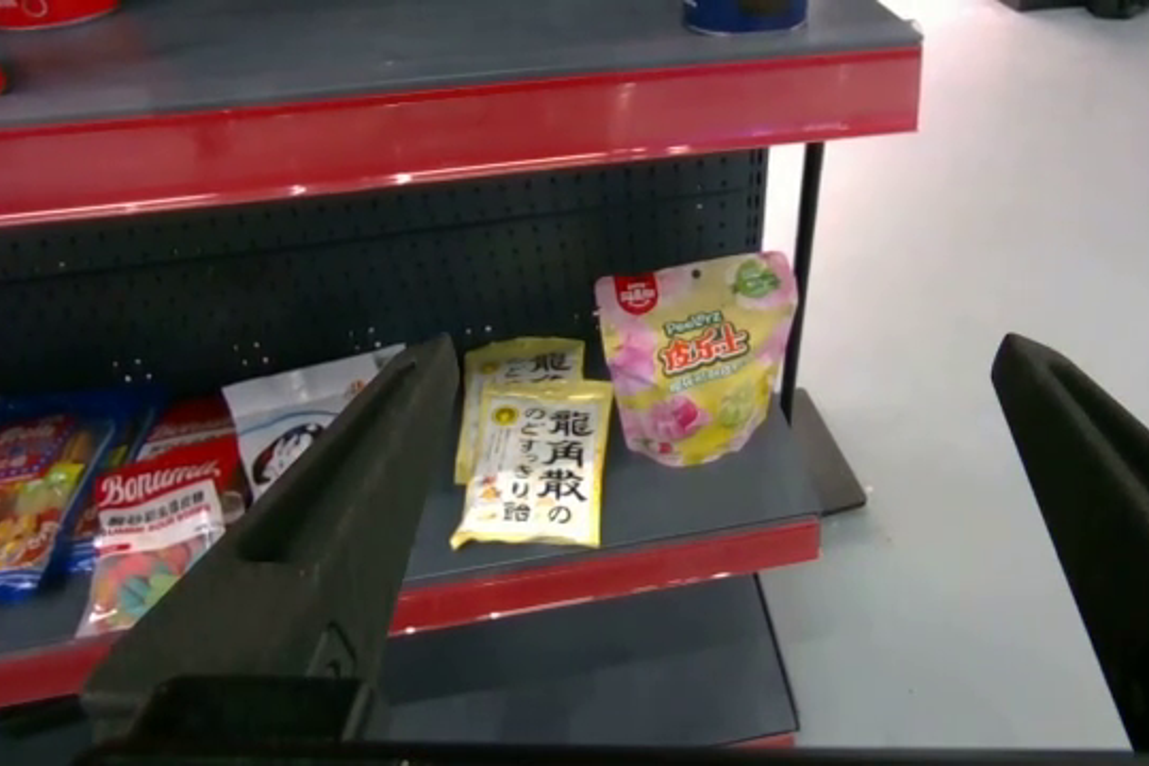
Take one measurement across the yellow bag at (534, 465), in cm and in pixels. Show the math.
Real size ≈ 12.4 cm
Opposite edges: (474, 460), (603, 472)
Size in pixels = sqrt((603 - 474)^2 + (472 - 460)^2) = 130 px
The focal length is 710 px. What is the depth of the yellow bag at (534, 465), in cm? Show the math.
Distance = focal length * real size / size in pixels = 710 * 12.4 / 130 = 67.7 cm
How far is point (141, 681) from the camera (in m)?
0.063
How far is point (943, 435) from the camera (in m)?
1.412
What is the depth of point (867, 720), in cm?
106.2
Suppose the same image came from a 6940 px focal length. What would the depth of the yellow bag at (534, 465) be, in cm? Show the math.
Distance = focal length * real size / size in pixels = 6940 * 12.4 / 130 = 662.0 cm
